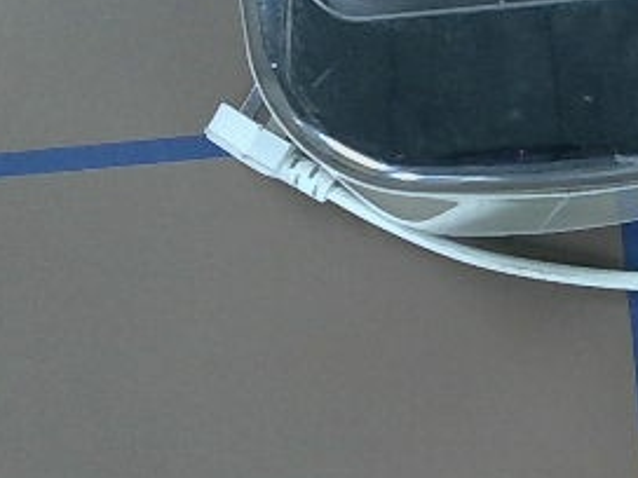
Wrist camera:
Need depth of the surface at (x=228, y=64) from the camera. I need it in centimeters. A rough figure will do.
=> 45 cm.
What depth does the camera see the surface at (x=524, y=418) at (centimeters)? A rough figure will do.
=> 42 cm.
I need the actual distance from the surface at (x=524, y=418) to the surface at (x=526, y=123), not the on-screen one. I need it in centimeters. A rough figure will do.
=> 20 cm.
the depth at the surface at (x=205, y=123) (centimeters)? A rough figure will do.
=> 45 cm.
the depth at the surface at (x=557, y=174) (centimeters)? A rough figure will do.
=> 25 cm.
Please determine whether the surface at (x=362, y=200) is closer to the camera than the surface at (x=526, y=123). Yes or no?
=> No.
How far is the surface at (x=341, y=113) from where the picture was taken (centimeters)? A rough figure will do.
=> 26 cm.
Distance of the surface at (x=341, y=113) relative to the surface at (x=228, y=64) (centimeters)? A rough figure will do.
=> 20 cm.
